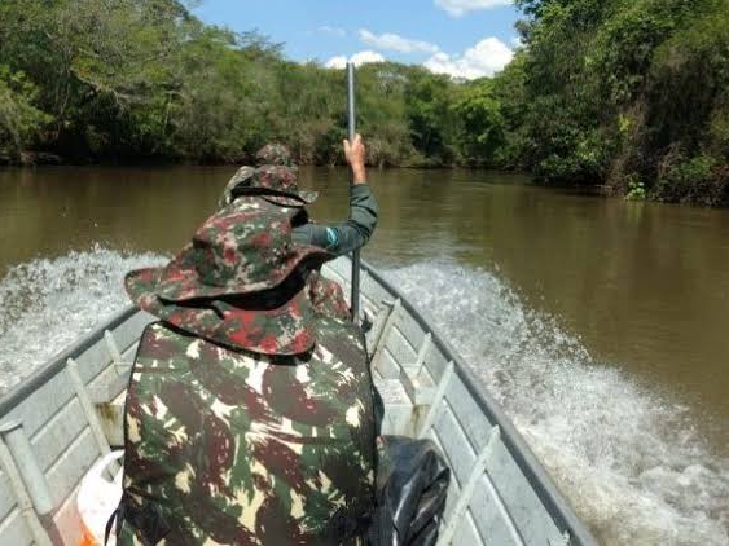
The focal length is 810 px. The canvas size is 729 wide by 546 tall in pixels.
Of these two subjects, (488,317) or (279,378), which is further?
(488,317)

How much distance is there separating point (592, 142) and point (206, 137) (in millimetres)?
25877

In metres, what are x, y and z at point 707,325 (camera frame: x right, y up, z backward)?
(4.36, -0.67, -10.47)

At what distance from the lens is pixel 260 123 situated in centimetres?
5215

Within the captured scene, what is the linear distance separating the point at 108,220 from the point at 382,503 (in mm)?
17223

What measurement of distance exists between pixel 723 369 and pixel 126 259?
9367 millimetres

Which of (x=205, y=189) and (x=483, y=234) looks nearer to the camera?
(x=483, y=234)

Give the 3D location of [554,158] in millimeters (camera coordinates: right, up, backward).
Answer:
(7080, 4267, -30522)

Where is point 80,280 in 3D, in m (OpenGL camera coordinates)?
(-4.15, -0.10, -11.80)

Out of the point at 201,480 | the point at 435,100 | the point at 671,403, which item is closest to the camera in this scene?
the point at 201,480

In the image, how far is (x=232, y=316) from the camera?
2.08m

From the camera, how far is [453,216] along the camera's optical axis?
74.8ft

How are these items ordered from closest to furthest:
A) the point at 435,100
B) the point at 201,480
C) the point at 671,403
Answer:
the point at 201,480, the point at 671,403, the point at 435,100

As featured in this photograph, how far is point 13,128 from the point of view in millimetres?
32924

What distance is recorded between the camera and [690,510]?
538cm

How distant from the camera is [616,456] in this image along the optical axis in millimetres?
6117

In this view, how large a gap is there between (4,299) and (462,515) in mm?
8638

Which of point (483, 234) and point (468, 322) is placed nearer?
point (468, 322)

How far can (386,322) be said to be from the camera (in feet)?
20.5

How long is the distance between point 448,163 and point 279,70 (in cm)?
1572

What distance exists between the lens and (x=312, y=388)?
2.11 metres

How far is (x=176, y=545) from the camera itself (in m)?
2.14

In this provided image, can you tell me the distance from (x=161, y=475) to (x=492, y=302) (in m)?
9.80
